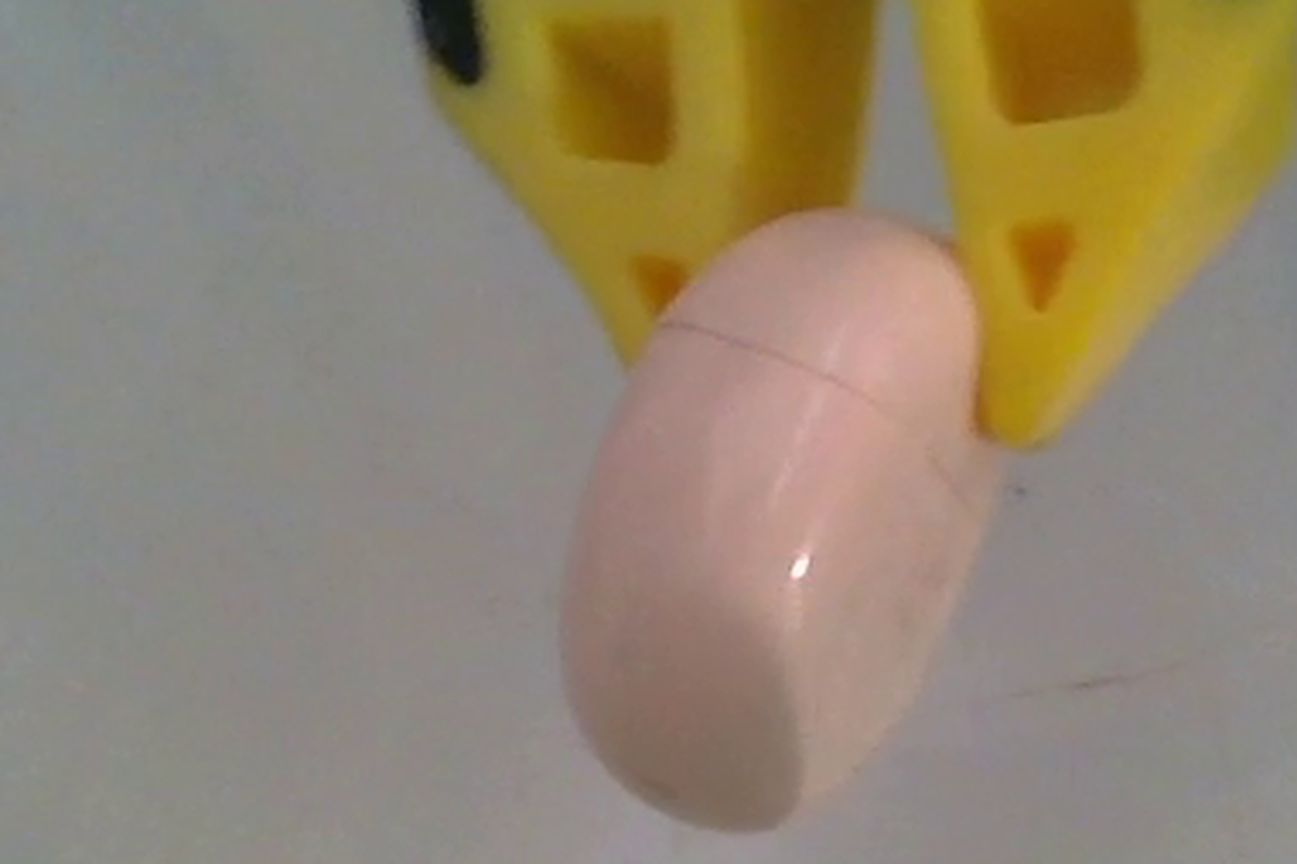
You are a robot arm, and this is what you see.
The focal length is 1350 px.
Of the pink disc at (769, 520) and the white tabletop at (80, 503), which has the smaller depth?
Looks like the pink disc.
